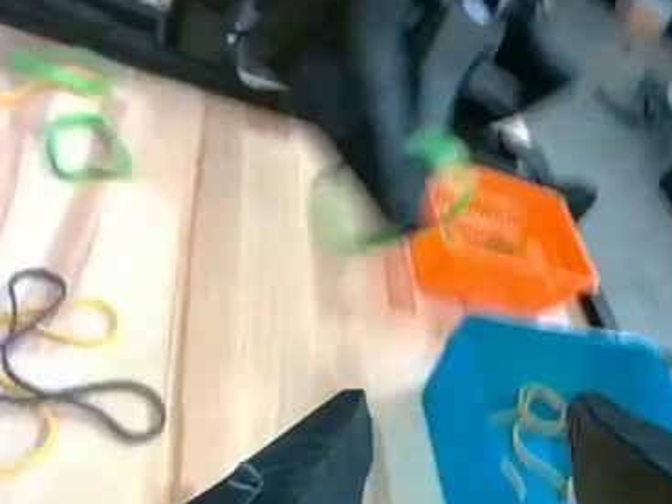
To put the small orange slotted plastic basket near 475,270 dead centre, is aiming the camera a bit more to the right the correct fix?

yes

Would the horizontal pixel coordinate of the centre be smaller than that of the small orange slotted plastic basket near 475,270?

yes

